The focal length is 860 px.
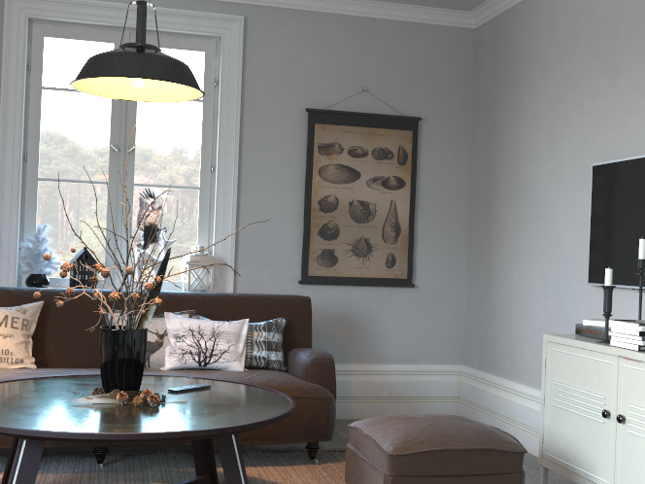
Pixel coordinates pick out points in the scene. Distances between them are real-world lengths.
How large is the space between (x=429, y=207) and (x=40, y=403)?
10.9ft

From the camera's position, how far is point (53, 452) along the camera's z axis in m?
4.41

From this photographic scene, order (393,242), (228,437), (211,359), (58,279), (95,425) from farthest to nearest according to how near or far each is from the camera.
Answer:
1. (393,242)
2. (58,279)
3. (211,359)
4. (228,437)
5. (95,425)

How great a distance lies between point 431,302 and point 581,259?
4.96ft

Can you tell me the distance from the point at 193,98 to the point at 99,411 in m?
1.27

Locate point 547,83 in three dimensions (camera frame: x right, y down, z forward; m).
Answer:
(1.28, -0.90, 4.89)

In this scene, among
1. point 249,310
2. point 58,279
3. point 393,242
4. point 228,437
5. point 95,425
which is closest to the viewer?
point 95,425

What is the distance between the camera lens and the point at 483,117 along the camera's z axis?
18.8ft

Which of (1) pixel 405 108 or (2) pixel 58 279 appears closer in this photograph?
(2) pixel 58 279

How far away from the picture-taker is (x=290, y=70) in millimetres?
5582

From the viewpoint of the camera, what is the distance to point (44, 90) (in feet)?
17.2

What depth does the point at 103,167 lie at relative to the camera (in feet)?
17.5

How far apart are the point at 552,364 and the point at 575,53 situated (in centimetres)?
183

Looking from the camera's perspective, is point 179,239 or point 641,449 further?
point 179,239

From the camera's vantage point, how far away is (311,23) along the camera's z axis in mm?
5620

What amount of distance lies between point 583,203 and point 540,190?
469mm

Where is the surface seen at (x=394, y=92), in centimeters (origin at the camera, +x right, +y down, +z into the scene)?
(48, -99, 575)

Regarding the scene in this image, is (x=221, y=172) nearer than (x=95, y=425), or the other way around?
(x=95, y=425)

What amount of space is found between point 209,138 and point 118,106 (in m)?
0.59

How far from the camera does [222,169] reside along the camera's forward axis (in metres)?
5.46

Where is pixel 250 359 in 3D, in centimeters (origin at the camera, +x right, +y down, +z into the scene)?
(-39, 63, 465)

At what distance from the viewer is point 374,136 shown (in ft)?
18.6

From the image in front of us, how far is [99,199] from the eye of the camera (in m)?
5.33
